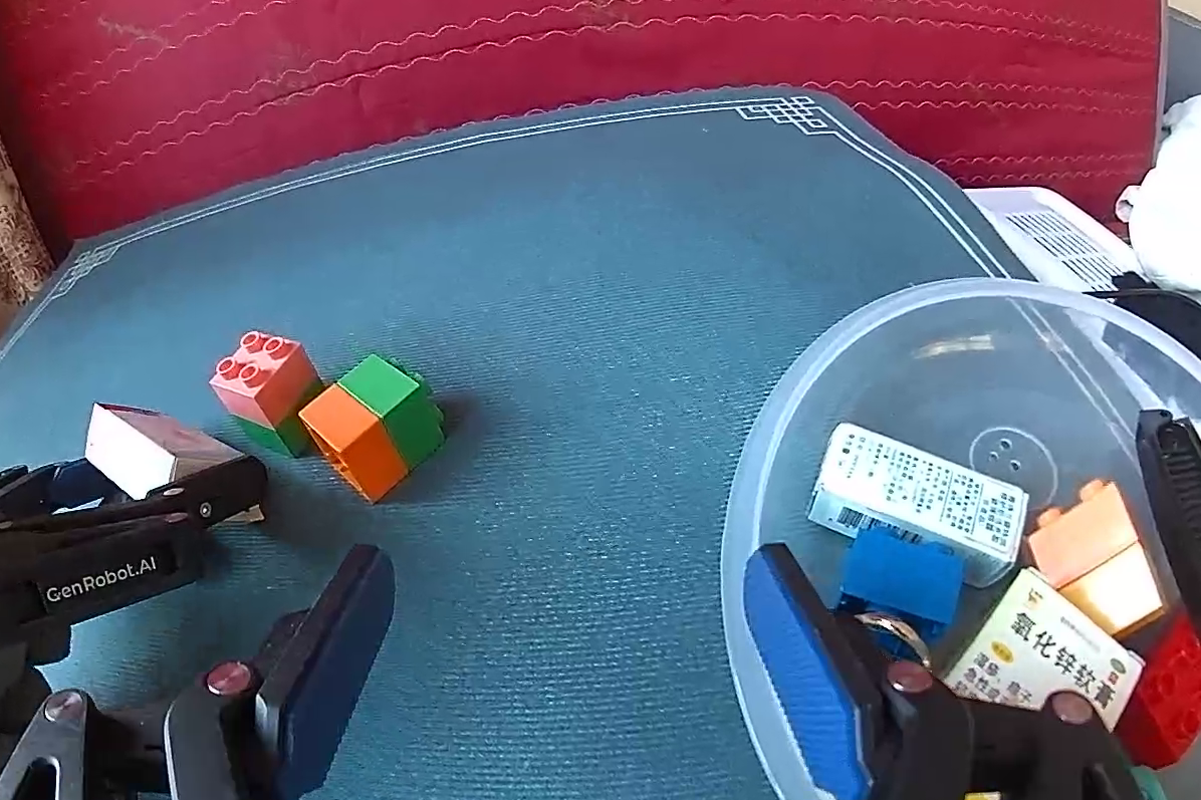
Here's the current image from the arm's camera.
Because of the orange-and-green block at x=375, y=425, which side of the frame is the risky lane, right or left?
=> left
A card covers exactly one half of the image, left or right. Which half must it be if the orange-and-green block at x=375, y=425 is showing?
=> right
